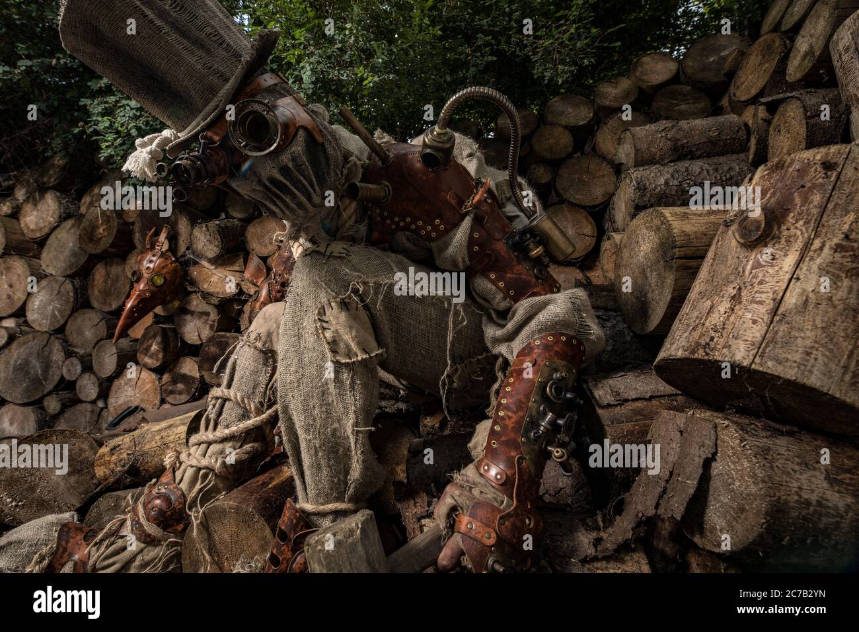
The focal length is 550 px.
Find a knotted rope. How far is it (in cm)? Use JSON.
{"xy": [149, 155], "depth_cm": 93.3}
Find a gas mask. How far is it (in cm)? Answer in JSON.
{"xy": [265, 153], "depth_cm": 84.2}
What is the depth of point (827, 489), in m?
0.73
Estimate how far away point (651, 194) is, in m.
1.36
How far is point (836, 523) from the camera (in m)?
0.71
